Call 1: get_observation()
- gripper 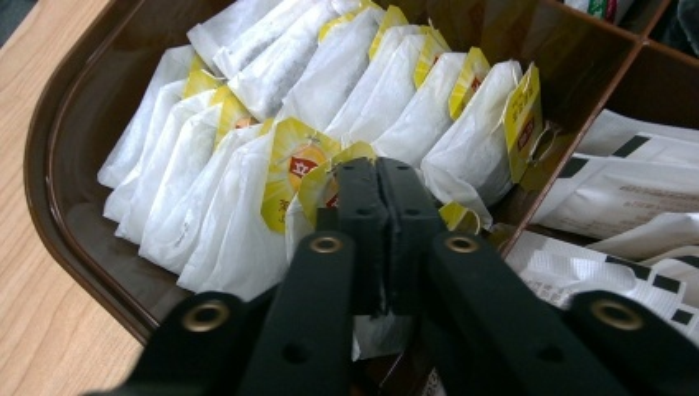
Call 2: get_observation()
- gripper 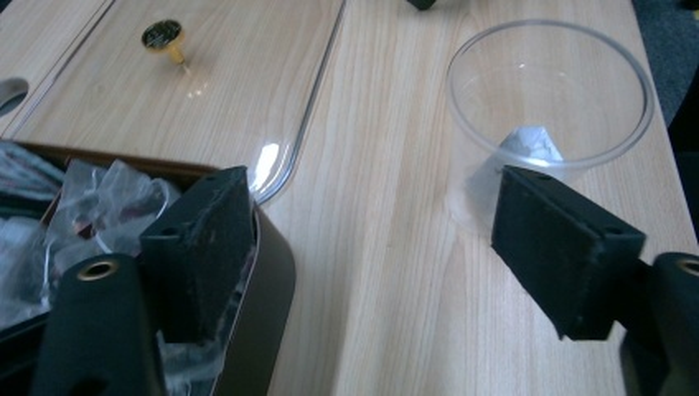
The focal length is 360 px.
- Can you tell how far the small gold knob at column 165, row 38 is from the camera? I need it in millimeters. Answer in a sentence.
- Measured from the camera, the small gold knob at column 165, row 38 is 271 mm away.
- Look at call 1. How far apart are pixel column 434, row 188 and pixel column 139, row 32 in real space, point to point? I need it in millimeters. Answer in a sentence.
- Going straight from pixel column 434, row 188 to pixel column 139, row 32 covers 105 mm.
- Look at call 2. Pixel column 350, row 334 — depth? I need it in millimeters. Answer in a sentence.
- In camera coordinates, pixel column 350, row 334 has a depth of 191 mm.
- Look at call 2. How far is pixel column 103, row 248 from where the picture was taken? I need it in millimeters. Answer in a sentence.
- Pixel column 103, row 248 is at a depth of 150 mm.
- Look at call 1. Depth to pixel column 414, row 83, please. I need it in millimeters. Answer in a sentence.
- Pixel column 414, row 83 sits 115 mm from the camera.
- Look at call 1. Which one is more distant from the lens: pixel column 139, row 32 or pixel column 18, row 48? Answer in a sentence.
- Seen from the camera, of pixel column 139, row 32 and pixel column 18, row 48 the further one is pixel column 18, row 48.
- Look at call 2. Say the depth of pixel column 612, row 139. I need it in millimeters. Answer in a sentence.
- Seen from the camera, pixel column 612, row 139 lies at a depth of 135 mm.
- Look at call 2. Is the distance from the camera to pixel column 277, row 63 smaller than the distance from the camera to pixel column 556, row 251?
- nope
